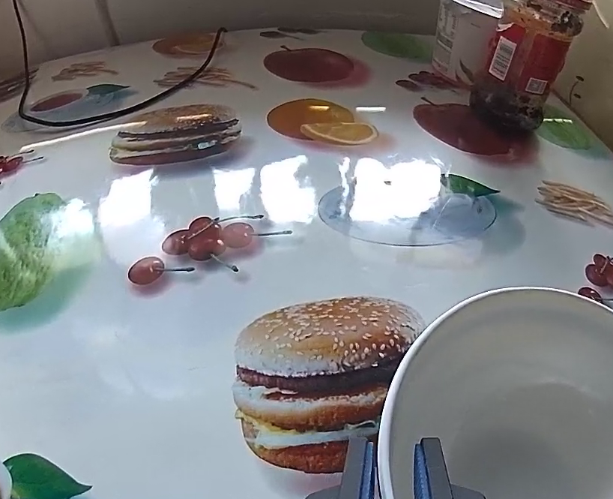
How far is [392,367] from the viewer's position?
0.196 m

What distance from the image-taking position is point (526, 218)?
0.277m

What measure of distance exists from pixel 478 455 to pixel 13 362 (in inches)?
8.26

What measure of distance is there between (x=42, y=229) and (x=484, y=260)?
264mm

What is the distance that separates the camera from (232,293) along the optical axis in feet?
0.727

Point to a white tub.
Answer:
(464, 31)

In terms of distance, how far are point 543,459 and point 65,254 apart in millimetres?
252

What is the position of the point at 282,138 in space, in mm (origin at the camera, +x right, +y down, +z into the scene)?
(-19, -78, 318)

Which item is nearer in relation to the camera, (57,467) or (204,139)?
(57,467)

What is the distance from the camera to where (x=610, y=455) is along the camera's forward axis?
0.396 ft

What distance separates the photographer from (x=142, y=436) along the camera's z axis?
17.0 cm

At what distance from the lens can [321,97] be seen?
0.368 metres

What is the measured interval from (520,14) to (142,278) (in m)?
0.311

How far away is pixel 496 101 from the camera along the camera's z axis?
34.3 centimetres

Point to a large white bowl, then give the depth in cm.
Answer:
(535, 418), 13.2 cm

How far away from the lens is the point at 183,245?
24.2cm

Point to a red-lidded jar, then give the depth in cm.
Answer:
(531, 50), 29.9 cm

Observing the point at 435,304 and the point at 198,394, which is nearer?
the point at 198,394

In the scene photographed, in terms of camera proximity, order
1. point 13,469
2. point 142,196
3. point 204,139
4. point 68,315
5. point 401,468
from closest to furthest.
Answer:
point 401,468 < point 13,469 < point 68,315 < point 142,196 < point 204,139

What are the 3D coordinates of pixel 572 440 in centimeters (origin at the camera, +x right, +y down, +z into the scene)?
(9.0, 6.3, 12.8)
